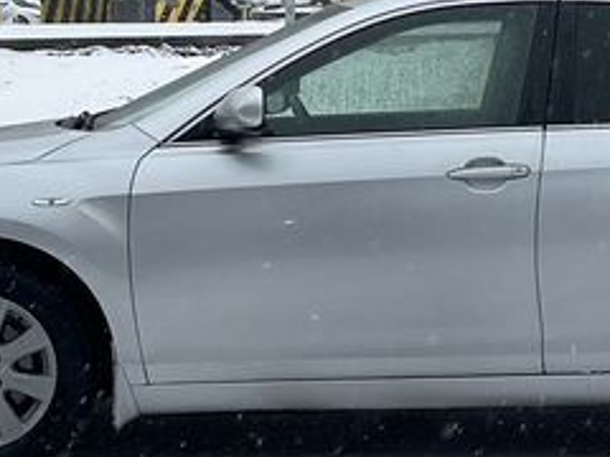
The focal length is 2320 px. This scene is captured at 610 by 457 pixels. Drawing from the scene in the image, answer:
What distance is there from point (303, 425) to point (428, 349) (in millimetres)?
1218

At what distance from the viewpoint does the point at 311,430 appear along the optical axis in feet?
25.7

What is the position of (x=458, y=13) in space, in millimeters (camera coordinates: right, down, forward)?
(470, -658, 7095)

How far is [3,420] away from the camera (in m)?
6.92

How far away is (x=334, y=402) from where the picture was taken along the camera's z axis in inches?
270

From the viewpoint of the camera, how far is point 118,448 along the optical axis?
754 cm

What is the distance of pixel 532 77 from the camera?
22.9 feet

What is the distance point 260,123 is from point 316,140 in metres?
0.19

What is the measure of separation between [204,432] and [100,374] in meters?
0.89

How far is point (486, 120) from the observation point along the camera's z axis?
22.8ft

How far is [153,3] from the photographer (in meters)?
49.4

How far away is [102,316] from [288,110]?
826 mm

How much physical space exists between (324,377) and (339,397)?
79 mm

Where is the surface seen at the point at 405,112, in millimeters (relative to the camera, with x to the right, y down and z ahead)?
(302, -348, 6987)

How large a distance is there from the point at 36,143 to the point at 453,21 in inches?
51.8

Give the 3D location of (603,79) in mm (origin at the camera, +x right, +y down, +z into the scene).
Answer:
(902, -449, 6977)

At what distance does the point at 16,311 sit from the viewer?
270 inches

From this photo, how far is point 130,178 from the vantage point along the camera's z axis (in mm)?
6875
